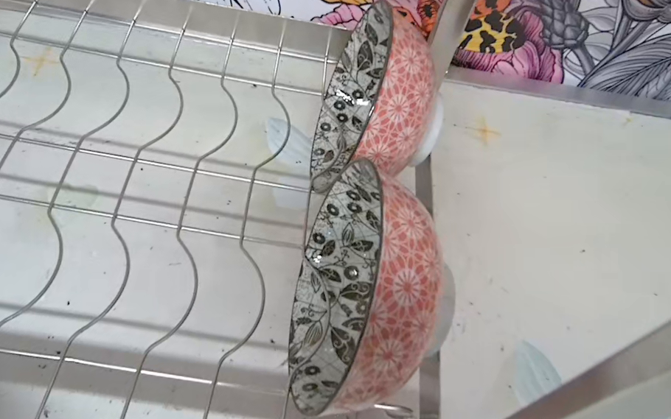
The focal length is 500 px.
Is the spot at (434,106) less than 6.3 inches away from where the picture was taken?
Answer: nope
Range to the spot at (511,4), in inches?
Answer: The spot at (511,4) sits about 17.5 inches away.
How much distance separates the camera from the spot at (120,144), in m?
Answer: 0.364 metres from the camera.
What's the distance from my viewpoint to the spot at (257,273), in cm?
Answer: Roughly 33.1 centimetres.
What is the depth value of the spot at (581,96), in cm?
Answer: Looks like 49.5 centimetres.
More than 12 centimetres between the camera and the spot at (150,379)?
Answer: yep
